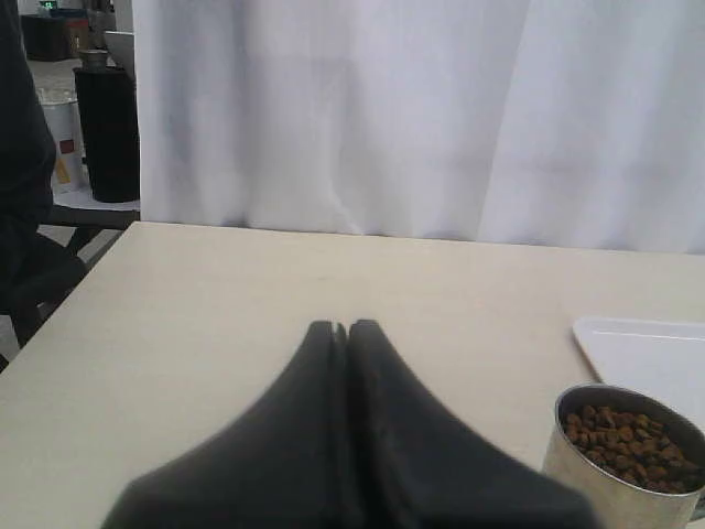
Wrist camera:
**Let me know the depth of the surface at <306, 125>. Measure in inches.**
The camera is 25 inches from the surface at <306, 125>.

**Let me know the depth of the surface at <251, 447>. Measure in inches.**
The camera is 3 inches from the surface at <251, 447>.

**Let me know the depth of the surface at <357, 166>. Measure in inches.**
The camera is 26 inches from the surface at <357, 166>.

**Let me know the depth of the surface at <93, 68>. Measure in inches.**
The camera is 32 inches from the surface at <93, 68>.

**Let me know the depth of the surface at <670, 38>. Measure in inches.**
The camera is 23 inches from the surface at <670, 38>.

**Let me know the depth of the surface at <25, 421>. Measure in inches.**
The camera is 15 inches from the surface at <25, 421>.

